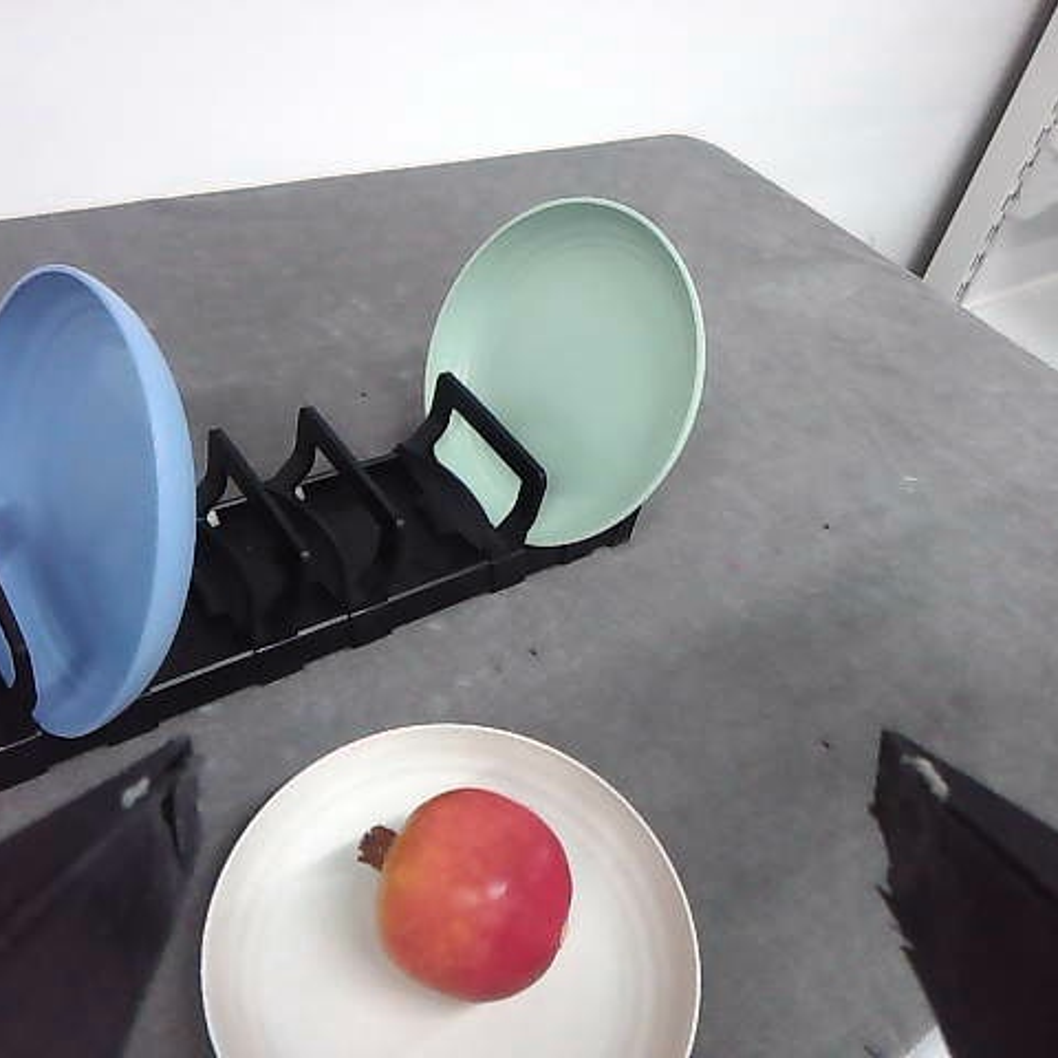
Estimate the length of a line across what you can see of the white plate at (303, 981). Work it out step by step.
Real span ≈ 20.2 cm
Edges: (214, 891), (682, 891)
Span in the image = 682 - 214 = 468 px
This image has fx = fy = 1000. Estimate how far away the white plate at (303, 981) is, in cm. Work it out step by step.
Depth = focal length × real span / span in the image = 1000 × 20.2 / 468 = 43.2 cm
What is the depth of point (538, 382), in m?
0.615
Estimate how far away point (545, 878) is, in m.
0.403
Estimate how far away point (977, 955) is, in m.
0.100
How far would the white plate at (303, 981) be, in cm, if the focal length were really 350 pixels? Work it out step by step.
Depth = focal length × real span / span in the image = 350 × 20.2 / 468 = 15.1 cm
